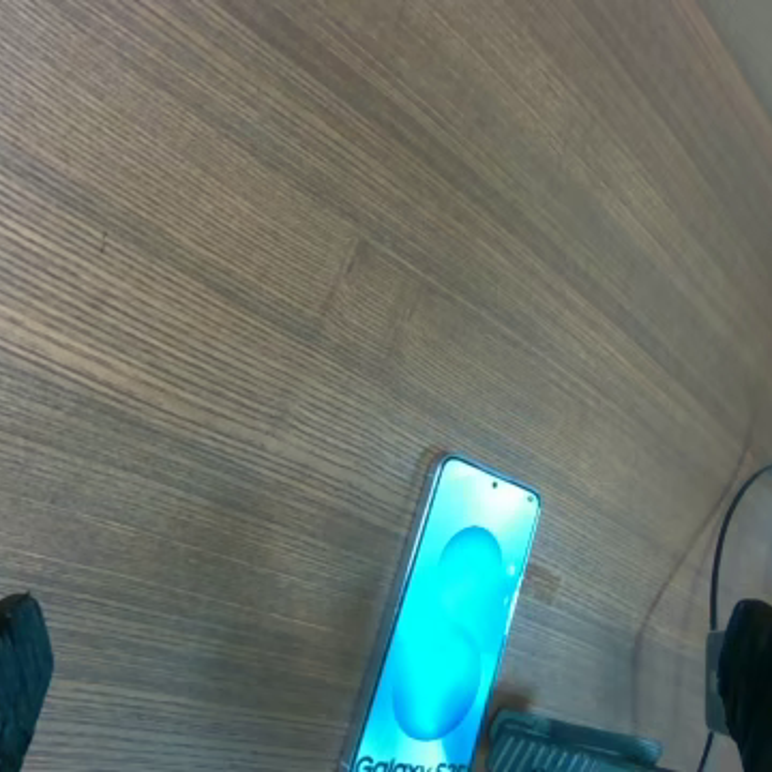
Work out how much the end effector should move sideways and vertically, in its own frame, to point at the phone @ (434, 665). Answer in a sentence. The gripper should go 0.017 metres right and 0.169 metres down.
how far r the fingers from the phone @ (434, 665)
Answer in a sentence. The phone @ (434, 665) is 0.225 metres away.
